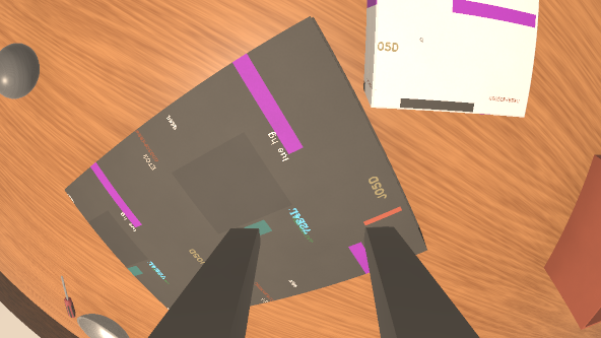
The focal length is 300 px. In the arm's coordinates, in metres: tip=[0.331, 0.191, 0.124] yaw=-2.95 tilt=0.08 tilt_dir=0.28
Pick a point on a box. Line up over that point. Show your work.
Box: at (448, 41)
Where the gripper would land: (322, 140)
Gap right in the picture ≈ 0.050 m
Gap up in the picture ≈ 0.047 m
Picture right, in the arm's axes = (cos(yaw), sin(yaw)) = (cos(-2.95), sin(-2.95)) = (-0.982, -0.190)
Picture up, in the arm's axes = (-sin(yaw), cos(yaw)) = (0.190, -0.982)
Move = gap right × picture right + gap up × picture up = 0.050 × (-0.982, -0.190) + 0.047 × (0.190, -0.982) = (-0.040, -0.056) m
New position = tip + move = (0.331, 0.191) + (-0.040, -0.056) = (0.291, 0.135) m
Distance to move = √((-0.040)² + (-0.056)²) = 0.069 m
Lined up before the move (within 0.02 m)? 0.069 ≥ 0.02, so no
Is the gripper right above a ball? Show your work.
Ball: at (15, 70)
Where the gripper would land: (322, 140)
Gap right in the picture ≈ -0.195 m
Gap up in the picture ≈ 0.049 m
Picture right, in the arm's axes = (cos(yaw), sin(yaw)) = (cos(-2.95), sin(-2.95)) = (-0.982, -0.190)
Picture up, in the arm's axes = (-sin(yaw), cos(yaw)) = (0.190, -0.982)
Move = gap right × picture right + gap up × picture up = -0.195 × (-0.982, -0.190) + 0.049 × (0.190, -0.982) = (0.201, -0.011) m
New position = tip + move = (0.331, 0.191) + (0.201, -0.011) = (0.532, 0.180) m
Distance to move = √(0.201² + (-0.011)²) = 0.201 m
Lined up (within 0.02 m)? 0.201 ≥ 0.02, so no
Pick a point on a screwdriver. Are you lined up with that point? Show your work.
Screwdriver: at (68, 302)
Where the gripper would land: (322, 140)
Gap right in the picture ≈ -0.322 m
Gap up in the picture ≈ -0.239 m
Picture right, in the arm's axes = (cos(yaw), sin(yaw)) = (cos(-2.95), sin(-2.95)) = (-0.982, -0.190)
Picture up, in the arm's axes = (-sin(yaw), cos(yaw)) = (0.190, -0.982)
Move = gap right × picture right + gap up × picture up = -0.322 × (-0.982, -0.190) + (-0.239) × (0.190, -0.982) = (0.271, 0.296) m
New position = tip + move = (0.331, 0.191) + (0.271, 0.296) = (0.602, 0.487) m
Distance to move = √(0.271² + 0.296²) = 0.401 m
Lined up (within 0.02 m)? 0.401 ≥ 0.02, so no
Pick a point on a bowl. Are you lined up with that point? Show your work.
Bowl: at (105, 336)
Where the gripper would land: (322, 140)
Gap right in the picture ≈ -0.285 m
Gap up in the picture ≈ -0.295 m
Picture right, in the arm's axes = (cos(yaw), sin(yaw)) = (cos(-2.95), sin(-2.95)) = (-0.982, -0.190)
Picture up, in the arm's axes = (-sin(yaw), cos(yaw)) = (0.190, -0.982)
Move = gap right × picture right + gap up × picture up = -0.285 × (-0.982, -0.190) + (-0.295) × (0.190, -0.982) = (0.224, 0.344) m
New position = tip + move = (0.331, 0.191) + (0.224, 0.344) = (0.555, 0.535) m
Distance to move = √(0.224² + 0.344²) = 0.411 m
Lined up (within 0.02 m)? 0.411 ≥ 0.02, so no
